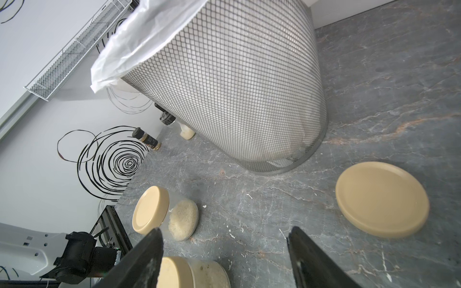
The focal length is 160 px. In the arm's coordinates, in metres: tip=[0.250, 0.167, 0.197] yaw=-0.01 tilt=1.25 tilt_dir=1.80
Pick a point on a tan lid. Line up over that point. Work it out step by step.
Tan lid: pixel (381, 197)
Spot straight below the gripper: (309, 267)
Error right in the picture ≈ 0.104 m
Error up in the picture ≈ 0.056 m
Picture right, in the arm's axes = (cos(yaw), sin(yaw)) = (cos(-0.01), sin(-0.01)) = (1.000, -0.010)
Picture up, in the arm's axes = (-sin(yaw), cos(yaw)) = (0.010, 1.000)
Move = error right * picture right + error up * picture up = 0.104 * (1.000, -0.010) + 0.056 * (0.010, 1.000) = (0.105, 0.055) m
New position = tip + move = (0.250, 0.167) + (0.105, 0.055) = (0.355, 0.222) m
Length of the move = sqrt(0.105^2 + 0.055^2) = 0.119 m
Already lined up (within 0.02 m)? 0.119 >= 0.02, so no
